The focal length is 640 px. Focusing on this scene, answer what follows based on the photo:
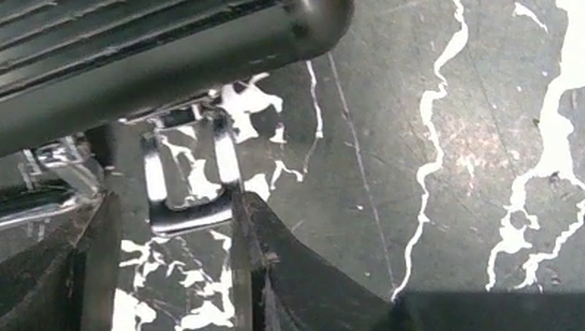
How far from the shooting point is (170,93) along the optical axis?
0.464 feet

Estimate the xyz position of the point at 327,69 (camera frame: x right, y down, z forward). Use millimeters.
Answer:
(10, -30, 201)

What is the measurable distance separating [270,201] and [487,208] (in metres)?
0.070

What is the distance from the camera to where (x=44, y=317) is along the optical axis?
0.266 ft

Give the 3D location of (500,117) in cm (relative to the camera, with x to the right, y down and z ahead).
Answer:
(6.3, -1.5, 20.4)

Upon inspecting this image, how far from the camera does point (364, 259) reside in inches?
8.88

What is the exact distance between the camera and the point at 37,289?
0.083 m

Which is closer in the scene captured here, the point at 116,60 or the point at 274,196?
the point at 116,60

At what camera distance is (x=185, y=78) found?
13.9 cm

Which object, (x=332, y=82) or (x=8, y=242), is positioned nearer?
(x=332, y=82)

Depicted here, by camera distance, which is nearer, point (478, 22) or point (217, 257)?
point (478, 22)

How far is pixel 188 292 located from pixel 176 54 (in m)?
0.122

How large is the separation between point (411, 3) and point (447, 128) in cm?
4.1

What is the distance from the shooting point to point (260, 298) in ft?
0.286

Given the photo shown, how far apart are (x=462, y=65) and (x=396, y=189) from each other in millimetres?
45

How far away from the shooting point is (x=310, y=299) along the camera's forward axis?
84 mm

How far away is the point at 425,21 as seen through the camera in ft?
0.637

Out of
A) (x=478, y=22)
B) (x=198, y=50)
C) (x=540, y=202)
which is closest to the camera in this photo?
(x=198, y=50)

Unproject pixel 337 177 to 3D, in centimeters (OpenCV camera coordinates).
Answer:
(1.4, 0.4, 21.5)

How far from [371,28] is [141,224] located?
105 millimetres

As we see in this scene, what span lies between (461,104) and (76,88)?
0.388 feet

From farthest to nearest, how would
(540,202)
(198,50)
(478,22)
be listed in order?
(540,202) → (478,22) → (198,50)

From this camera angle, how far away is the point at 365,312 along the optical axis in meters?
0.078
